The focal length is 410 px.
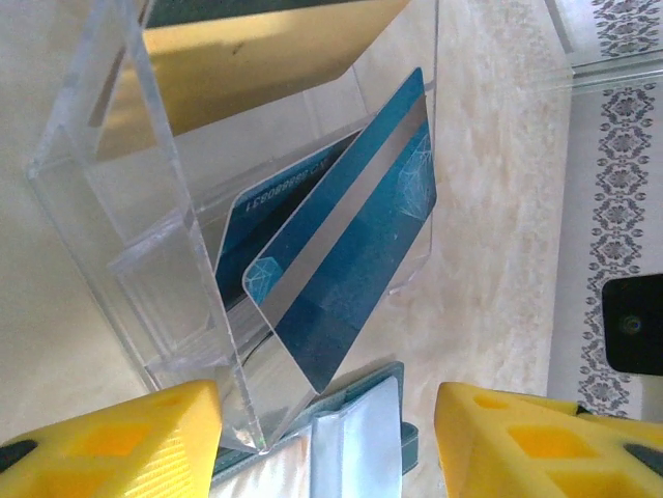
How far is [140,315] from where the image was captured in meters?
0.12

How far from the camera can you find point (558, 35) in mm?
568

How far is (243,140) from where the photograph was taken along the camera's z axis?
144 mm

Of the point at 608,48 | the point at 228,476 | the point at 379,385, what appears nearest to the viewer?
the point at 228,476

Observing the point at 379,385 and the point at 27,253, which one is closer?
the point at 27,253

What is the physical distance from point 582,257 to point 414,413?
0.58 m

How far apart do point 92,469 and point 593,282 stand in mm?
796

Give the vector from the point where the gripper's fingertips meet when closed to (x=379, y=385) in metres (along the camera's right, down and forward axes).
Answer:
(0.028, 0.035, 0.120)

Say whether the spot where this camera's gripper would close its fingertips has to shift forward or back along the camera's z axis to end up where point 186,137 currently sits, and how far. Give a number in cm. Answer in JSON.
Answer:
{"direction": "forward", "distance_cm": 3.3}

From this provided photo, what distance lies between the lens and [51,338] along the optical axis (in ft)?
0.33

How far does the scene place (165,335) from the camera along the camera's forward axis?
0.403 feet

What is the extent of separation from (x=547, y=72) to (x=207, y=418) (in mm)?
582

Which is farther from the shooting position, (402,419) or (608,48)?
(608,48)

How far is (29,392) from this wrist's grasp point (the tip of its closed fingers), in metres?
0.07

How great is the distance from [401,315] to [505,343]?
24.8 cm

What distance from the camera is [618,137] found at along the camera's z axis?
2.217ft

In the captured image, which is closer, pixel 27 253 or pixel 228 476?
pixel 27 253

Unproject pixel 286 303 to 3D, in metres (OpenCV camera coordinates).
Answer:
(-0.009, 0.012, 0.100)

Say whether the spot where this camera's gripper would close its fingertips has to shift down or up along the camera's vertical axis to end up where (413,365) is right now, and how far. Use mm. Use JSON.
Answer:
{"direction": "down", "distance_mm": 40}

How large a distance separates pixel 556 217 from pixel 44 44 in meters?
0.67

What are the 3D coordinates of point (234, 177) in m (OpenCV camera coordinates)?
(-0.031, -0.026, 0.142)

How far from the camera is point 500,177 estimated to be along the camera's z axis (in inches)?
15.06

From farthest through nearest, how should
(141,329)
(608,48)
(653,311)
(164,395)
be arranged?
1. (608,48)
2. (653,311)
3. (141,329)
4. (164,395)

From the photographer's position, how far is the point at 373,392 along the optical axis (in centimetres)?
20.7

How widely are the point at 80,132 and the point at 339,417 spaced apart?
0.15 m

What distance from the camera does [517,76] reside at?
0.41 metres

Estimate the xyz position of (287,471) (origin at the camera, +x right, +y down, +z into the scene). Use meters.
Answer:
(-0.015, 0.087, 0.162)
